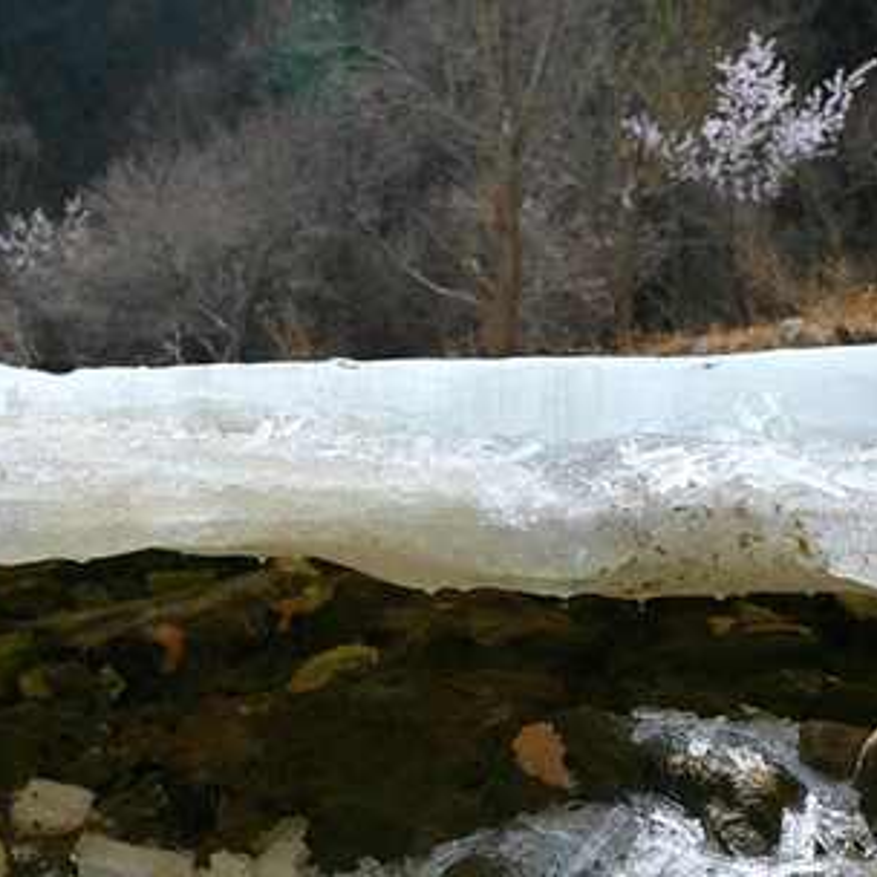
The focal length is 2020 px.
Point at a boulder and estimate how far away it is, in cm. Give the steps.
Location: (728, 791)
Endpoints: (647, 739), (780, 823)
Apparent span = sqrt((780 - 647)^2 + (823 - 739)^2) = 157 px
Physical span ≈ 23.6 cm
Distance from the camera = focal length * physical span / apparent span = 2020 * 23.6 / 157 = 303.6 cm
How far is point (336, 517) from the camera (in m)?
3.406
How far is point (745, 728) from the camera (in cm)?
315.0
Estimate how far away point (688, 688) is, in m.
3.248
